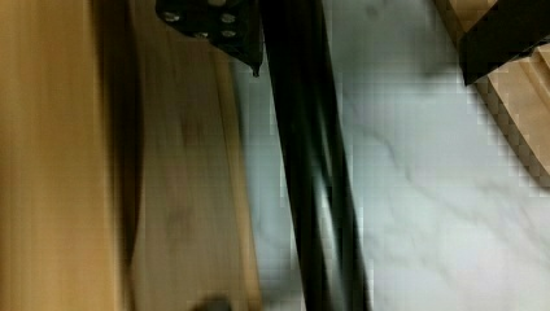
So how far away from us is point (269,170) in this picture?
0.222 m
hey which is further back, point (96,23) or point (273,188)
point (273,188)
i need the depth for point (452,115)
0.206 m
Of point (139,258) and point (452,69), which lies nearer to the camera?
point (139,258)
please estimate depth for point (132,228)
0.108 m
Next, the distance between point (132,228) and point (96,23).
0.054 m
